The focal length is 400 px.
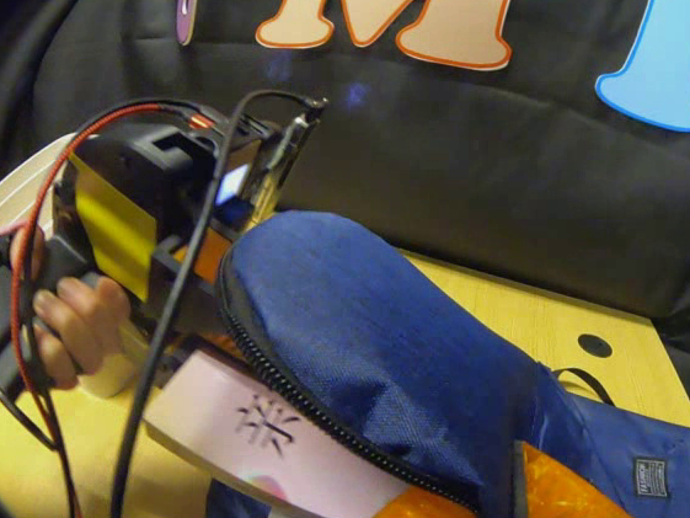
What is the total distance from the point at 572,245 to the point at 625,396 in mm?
267

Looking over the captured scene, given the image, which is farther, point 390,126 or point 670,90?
point 390,126

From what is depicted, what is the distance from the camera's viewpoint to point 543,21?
0.387 meters

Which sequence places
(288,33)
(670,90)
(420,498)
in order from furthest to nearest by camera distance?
(288,33)
(670,90)
(420,498)

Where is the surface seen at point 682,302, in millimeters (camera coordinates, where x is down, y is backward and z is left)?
(77, -465, -534)

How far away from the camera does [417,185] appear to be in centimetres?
57.6

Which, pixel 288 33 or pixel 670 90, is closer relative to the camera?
pixel 670 90

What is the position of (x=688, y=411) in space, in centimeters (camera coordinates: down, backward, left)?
(23.3, -33.1, -42.1)

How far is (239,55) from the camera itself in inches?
23.52

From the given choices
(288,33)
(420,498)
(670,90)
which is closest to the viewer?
(420,498)

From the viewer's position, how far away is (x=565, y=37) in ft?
1.261

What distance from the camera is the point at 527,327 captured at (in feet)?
1.589

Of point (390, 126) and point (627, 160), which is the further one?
point (390, 126)

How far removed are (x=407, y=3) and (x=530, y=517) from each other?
599 mm

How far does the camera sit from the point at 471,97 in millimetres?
481

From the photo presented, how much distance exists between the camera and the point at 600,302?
1.750 ft

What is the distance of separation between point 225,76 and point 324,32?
0.711 ft

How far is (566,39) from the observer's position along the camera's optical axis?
38.5 centimetres

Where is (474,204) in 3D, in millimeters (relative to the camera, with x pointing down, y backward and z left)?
(-91, -552, -185)

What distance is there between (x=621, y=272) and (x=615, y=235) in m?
0.074

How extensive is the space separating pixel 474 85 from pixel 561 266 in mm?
335

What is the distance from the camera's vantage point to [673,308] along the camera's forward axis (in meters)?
0.478

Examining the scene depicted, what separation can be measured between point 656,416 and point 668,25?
603 millimetres
